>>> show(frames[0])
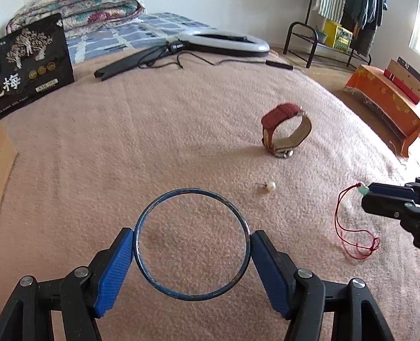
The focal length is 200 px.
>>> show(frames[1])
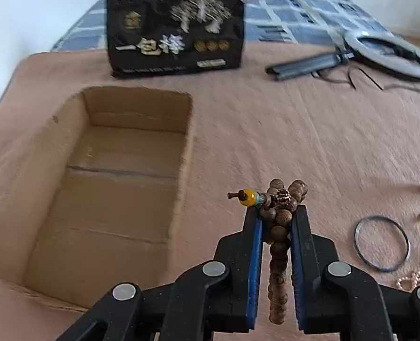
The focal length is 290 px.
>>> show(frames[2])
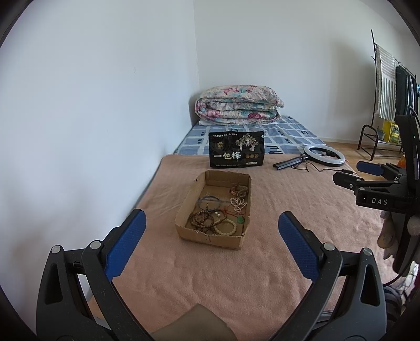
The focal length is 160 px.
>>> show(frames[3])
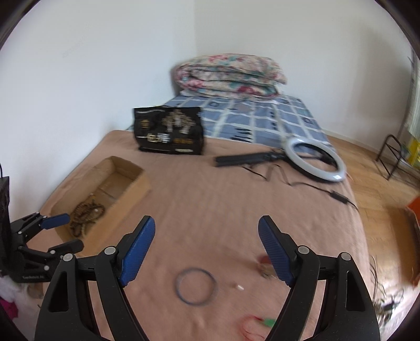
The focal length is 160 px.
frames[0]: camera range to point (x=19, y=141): 187 mm.
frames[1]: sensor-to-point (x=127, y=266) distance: 255 mm.
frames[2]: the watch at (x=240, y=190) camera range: 498 mm.
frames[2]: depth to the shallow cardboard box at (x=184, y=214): 414 mm.
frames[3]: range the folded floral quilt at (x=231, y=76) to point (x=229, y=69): 49 mm.
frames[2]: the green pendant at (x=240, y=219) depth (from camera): 422 mm.
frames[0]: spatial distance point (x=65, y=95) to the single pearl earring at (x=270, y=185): 340 mm.
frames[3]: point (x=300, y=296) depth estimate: 41 mm.
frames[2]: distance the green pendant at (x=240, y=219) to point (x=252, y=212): 50 mm.
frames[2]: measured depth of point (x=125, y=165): 470 mm.
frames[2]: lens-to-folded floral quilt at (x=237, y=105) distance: 1234 mm.
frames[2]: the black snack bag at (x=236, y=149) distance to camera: 654 mm.
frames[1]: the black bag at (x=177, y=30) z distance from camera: 430 mm.
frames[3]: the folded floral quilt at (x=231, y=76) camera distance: 904 mm.
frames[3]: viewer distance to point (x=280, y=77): 795 mm.
